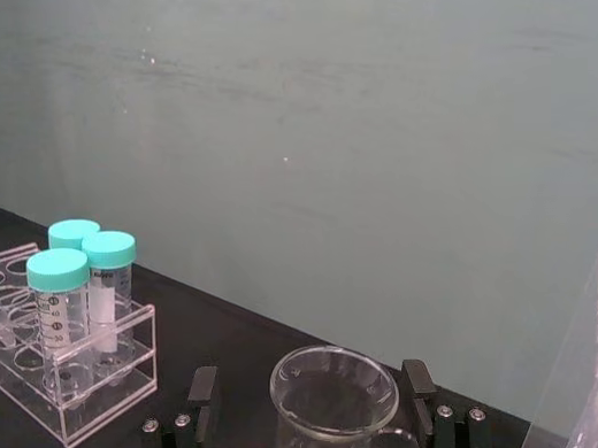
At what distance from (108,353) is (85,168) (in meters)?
0.897

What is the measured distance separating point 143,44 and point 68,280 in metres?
0.756

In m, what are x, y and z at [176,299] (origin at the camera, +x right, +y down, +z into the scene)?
(-0.132, 0.081, 0.484)

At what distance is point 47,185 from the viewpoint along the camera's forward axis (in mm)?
1188

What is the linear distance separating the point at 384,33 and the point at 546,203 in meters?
0.337

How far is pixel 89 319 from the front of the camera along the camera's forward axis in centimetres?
30.1

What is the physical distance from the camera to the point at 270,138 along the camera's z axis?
817 mm

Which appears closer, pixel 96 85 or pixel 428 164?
pixel 428 164

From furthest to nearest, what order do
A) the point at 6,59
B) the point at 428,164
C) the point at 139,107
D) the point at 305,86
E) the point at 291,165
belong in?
the point at 6,59, the point at 139,107, the point at 291,165, the point at 305,86, the point at 428,164

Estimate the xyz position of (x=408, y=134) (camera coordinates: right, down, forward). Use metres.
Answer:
(0.168, -0.137, 0.697)

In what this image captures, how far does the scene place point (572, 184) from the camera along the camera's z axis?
0.611 m

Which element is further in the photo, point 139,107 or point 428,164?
point 139,107

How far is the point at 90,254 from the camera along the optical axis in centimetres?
28.5

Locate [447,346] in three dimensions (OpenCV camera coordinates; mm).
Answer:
(260, 214, 793)

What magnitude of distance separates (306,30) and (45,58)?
67.9 cm

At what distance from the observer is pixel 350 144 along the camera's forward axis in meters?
0.748

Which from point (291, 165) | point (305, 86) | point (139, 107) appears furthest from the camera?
point (139, 107)

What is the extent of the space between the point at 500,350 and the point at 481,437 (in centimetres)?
69.6

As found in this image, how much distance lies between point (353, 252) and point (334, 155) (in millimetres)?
176

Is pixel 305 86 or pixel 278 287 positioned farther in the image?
pixel 278 287

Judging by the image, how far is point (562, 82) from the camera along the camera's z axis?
1.896ft

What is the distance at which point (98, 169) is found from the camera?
3.501 ft

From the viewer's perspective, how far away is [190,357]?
390 mm
